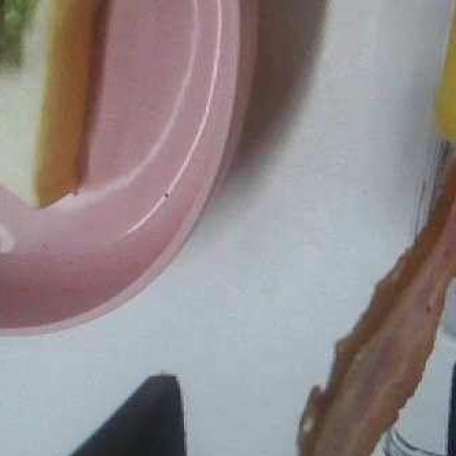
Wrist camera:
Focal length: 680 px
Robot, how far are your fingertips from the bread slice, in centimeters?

12.8

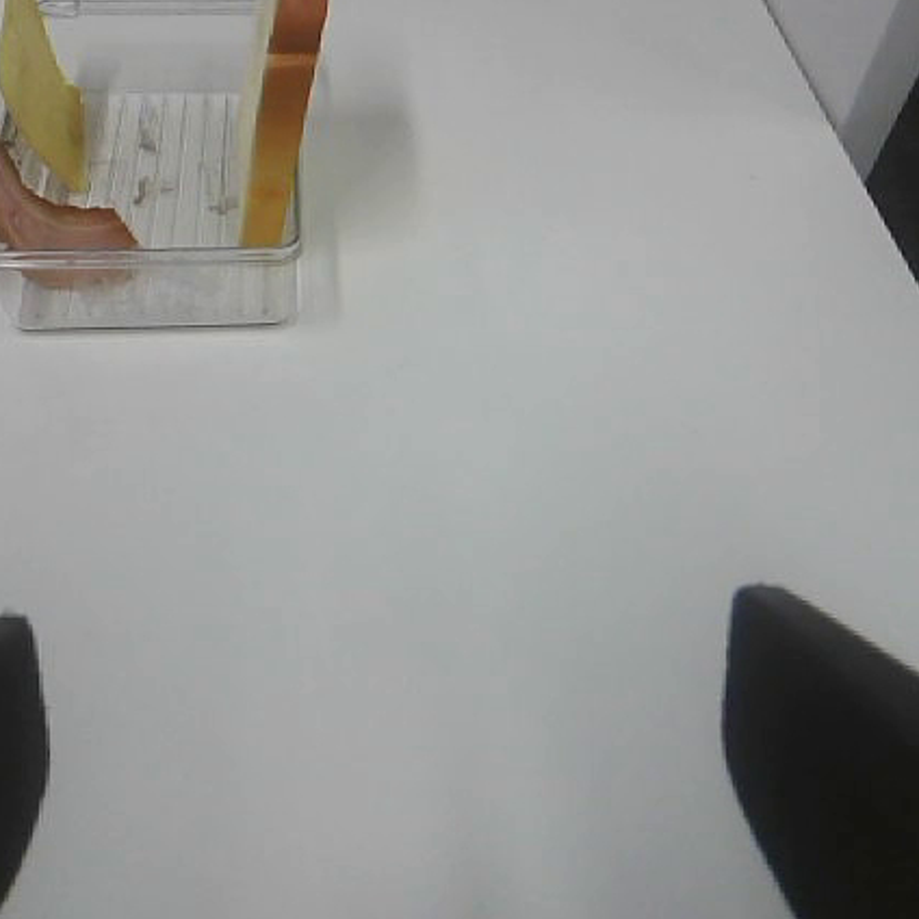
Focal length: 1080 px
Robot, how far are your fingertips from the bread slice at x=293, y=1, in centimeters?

34.7

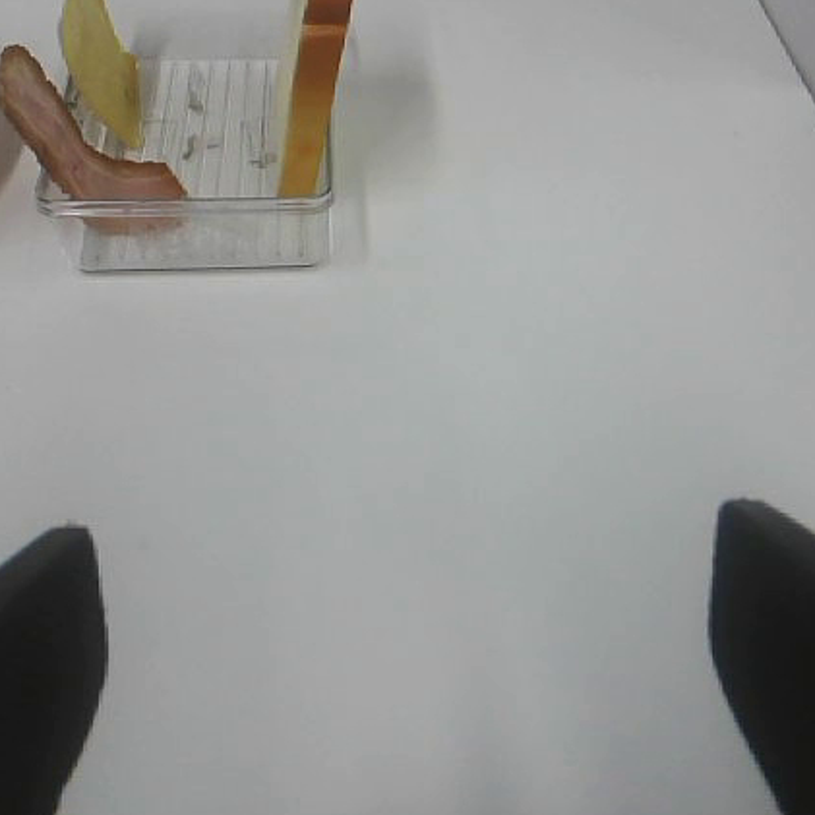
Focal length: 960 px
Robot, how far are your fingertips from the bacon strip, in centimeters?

37.0

